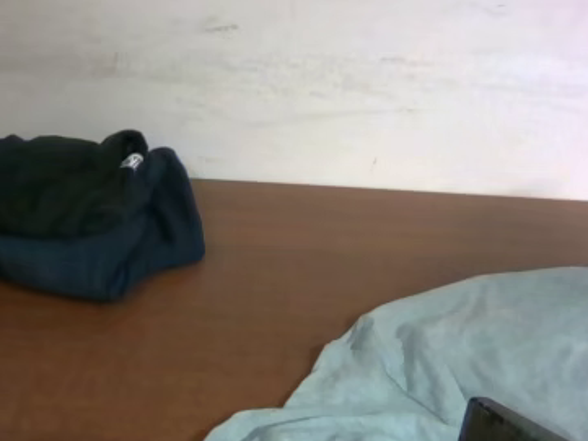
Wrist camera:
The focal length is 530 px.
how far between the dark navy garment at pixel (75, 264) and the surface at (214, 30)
302 millimetres or so.
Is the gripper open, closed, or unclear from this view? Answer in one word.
Unclear
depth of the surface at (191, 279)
It's about 431 millimetres away.
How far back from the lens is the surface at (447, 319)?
Roughly 414 millimetres from the viewpoint.
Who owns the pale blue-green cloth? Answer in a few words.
Can't tell from the photo.
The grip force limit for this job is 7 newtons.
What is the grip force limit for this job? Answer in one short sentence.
The grip force limit is 7 newtons.
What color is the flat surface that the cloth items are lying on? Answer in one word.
Brown
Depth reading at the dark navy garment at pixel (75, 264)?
371 millimetres.
